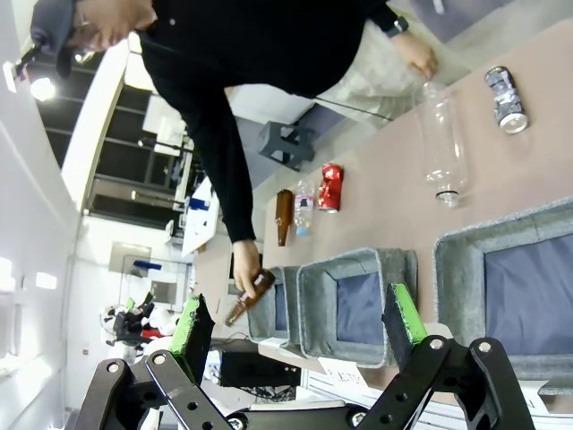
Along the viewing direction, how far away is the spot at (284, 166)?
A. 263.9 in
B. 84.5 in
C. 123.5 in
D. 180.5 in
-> C. 123.5 in
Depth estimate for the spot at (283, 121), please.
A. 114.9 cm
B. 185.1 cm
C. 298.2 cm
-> C. 298.2 cm
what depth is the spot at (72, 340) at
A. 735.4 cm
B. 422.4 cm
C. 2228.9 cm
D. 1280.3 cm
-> B. 422.4 cm
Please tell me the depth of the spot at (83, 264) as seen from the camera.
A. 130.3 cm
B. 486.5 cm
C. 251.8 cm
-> B. 486.5 cm
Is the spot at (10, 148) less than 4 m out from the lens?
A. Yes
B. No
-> A. Yes
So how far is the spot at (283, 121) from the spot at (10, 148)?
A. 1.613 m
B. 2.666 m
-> B. 2.666 m
